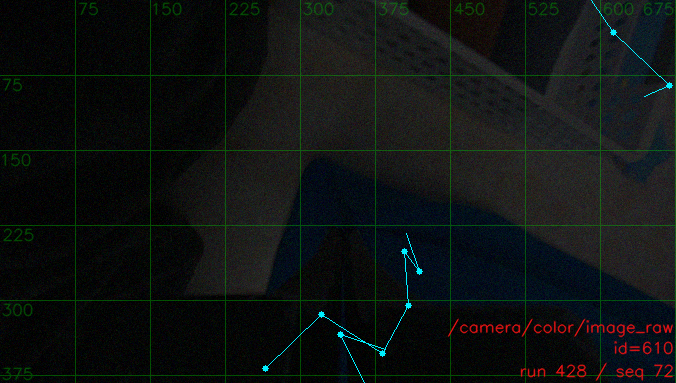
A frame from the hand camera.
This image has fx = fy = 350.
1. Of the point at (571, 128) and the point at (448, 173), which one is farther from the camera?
the point at (448, 173)
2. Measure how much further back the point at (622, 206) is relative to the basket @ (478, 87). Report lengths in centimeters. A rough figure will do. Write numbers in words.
fifteen centimetres
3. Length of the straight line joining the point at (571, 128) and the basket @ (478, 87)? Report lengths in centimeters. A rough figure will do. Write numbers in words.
seven centimetres
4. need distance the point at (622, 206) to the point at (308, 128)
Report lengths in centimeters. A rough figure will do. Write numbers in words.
thirty-seven centimetres
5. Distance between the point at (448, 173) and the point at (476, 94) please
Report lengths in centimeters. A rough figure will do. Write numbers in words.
seven centimetres
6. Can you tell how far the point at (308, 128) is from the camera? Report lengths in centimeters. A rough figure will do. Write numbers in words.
twenty-five centimetres
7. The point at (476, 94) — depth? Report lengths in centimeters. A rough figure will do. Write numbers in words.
twenty-four centimetres
